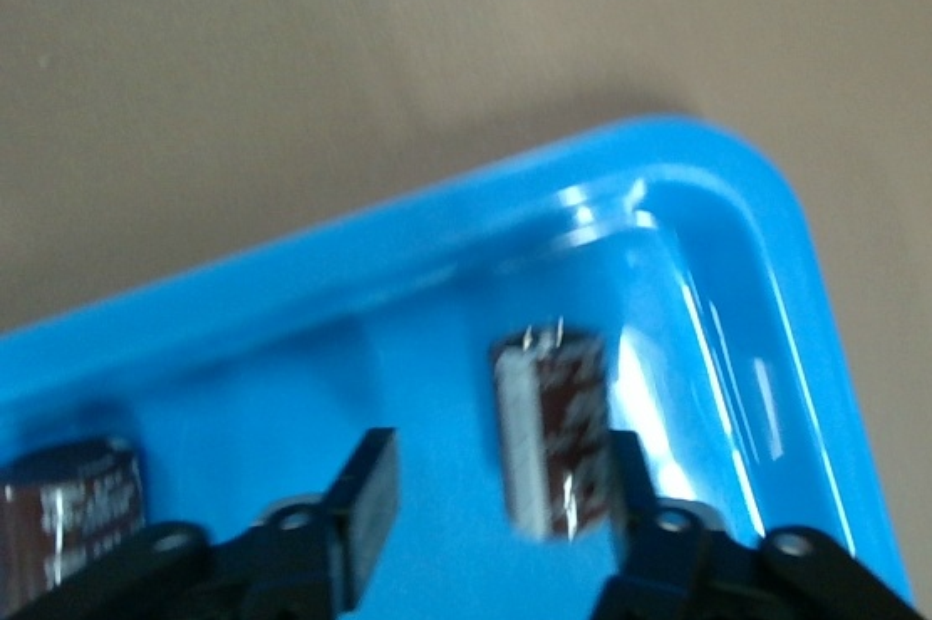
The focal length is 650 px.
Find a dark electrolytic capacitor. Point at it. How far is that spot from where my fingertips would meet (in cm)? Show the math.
Where the fingertips would meet: at (500, 485), depth ≈ 16.4 cm
Dark electrolytic capacitor: at (555, 434), depth ≈ 14.5 cm
Ahead = object depth - fingertip depth = 14.5 - 16.4 = -1.9 cm
Right of the fingertips ≈ 1.3 cm
Down from the fingertips ≈ -1.9 cm
Total distance = √(ahead² + right² + down²) = √((-1.9)² + 1.3² + (-1.9)²) = 3.0 cm
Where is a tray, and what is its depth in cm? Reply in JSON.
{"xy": [736, 183], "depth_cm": 14.6}
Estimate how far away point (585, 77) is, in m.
0.173
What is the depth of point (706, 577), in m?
0.100
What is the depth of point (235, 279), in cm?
13.7
